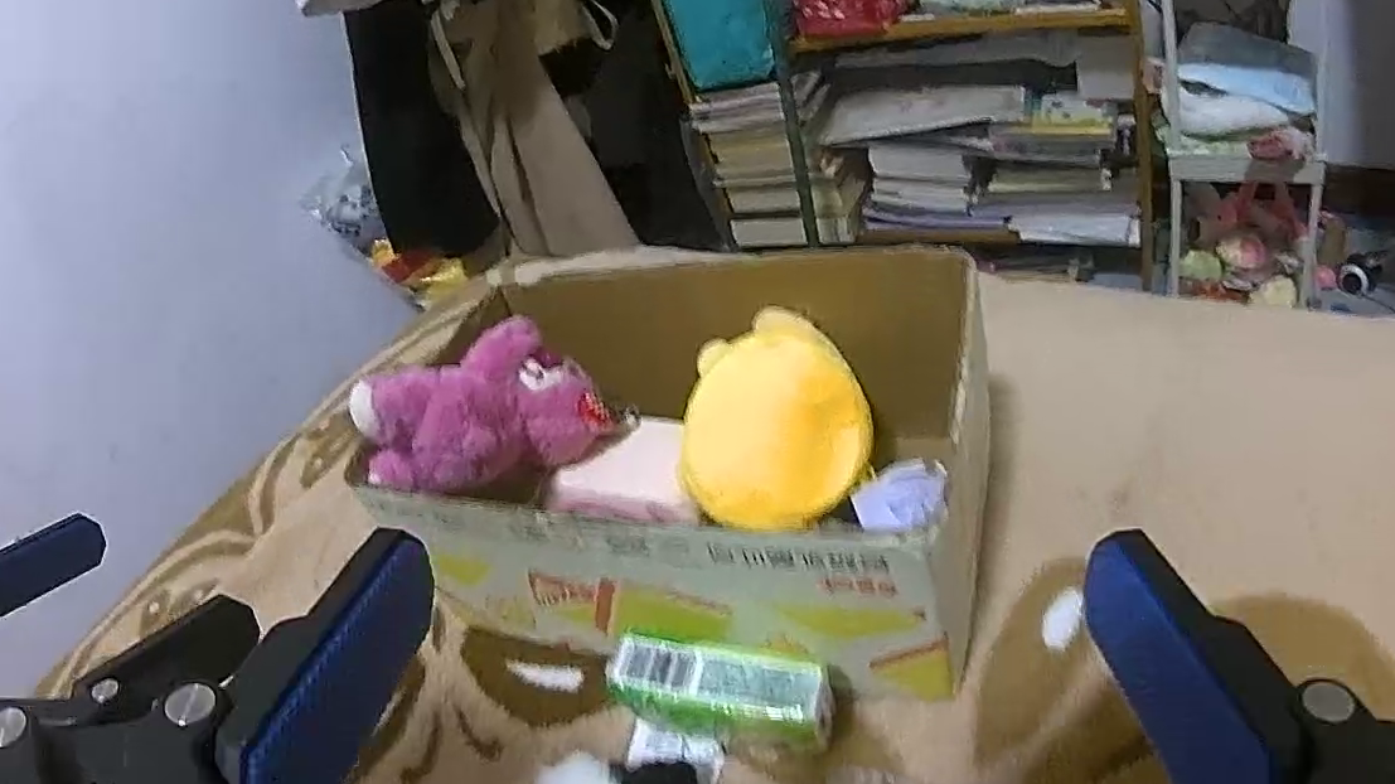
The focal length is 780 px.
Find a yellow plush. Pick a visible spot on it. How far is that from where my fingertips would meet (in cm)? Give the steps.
Where the fingertips would meet: at (765, 528), depth ≈ 12.9 cm
Yellow plush: at (779, 429), depth ≈ 31.5 cm
Ahead = object depth − fingertip depth = 31.5 − 12.9 = 18.6 cm
Right of the fingertips ≈ 0.7 cm
Down from the fingertips ≈ 1.0 cm
Total distance = √(ahead² + right² + down²) = √(18.6² + 0.7² + 1.0²) = 18.6 cm
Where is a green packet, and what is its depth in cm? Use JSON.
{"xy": [737, 696], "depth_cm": 24.2}
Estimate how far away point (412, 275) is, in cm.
124.9
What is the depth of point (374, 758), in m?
0.295
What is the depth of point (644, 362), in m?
0.396
